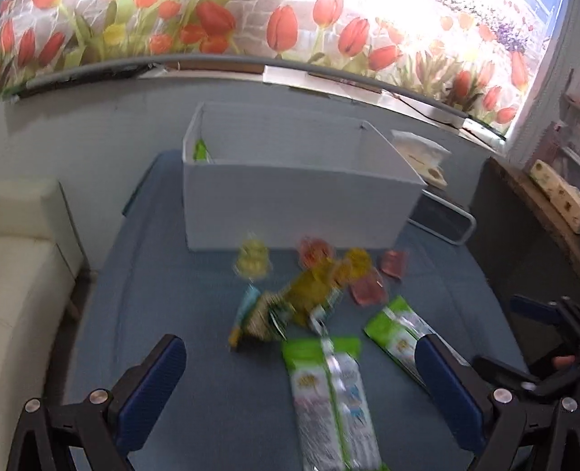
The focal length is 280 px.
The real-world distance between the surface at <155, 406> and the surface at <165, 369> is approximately 0.6 in.
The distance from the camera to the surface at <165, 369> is 3.3 in.
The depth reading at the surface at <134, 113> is 20.2 in.
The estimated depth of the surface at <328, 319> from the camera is 11.4 in.
